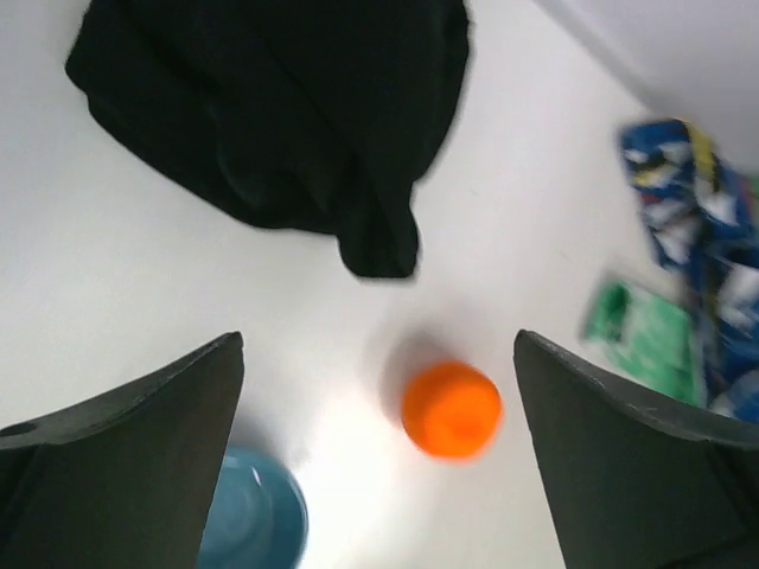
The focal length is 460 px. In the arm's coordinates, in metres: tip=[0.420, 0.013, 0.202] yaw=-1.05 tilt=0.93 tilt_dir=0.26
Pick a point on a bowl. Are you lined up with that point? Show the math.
Bowl: pixel (255, 522)
Where the gripper would land if it went straight down: (293, 313)
Offset right in the image ~ -0.027 m
Offset up in the image ~ -0.147 m
Image right, in the arm's axes = (cos(yaw), sin(yaw)) = (cos(-1.05), sin(-1.05)) = (0.498, -0.867)
Image up, in the arm's axes = (-sin(yaw), cos(yaw)) = (0.867, 0.498)
Move = offset right * image right + offset up * image up = -0.027 * (0.498, -0.867) + (-0.147) * (0.867, 0.498) = (-0.141, -0.050) m
Goal = tip + move = (0.420, 0.013) + (-0.141, -0.050) = (0.279, -0.037) m
Distance to move = sqrt((-0.141)**2 + (-0.050)**2) = 0.150 m
Lined up (within 0.02 m)? 0.150 >= 0.02, so no
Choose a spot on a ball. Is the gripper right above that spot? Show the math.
Ball: pixel (452, 409)
Where the gripper would land if it went straight down: (293, 313)
Offset right in the image ~ 0.103 m
Offset up in the image ~ -0.066 m
Image right, in the arm's axes = (cos(yaw), sin(yaw)) = (cos(-1.05), sin(-1.05)) = (0.498, -0.867)
Image up, in the arm's axes = (-sin(yaw), cos(yaw)) = (0.867, 0.498)
Move = offset right * image right + offset up * image up = 0.103 * (0.498, -0.867) + (-0.066) * (0.867, 0.498) = (-0.006, -0.122) m
Goal = tip + move = (0.420, 0.013) + (-0.006, -0.122) = (0.414, -0.109) m
Distance to move = sqrt((-0.006)**2 + (-0.122)**2) = 0.122 m
Lined up (within 0.02 m)? 0.122 >= 0.02, so no
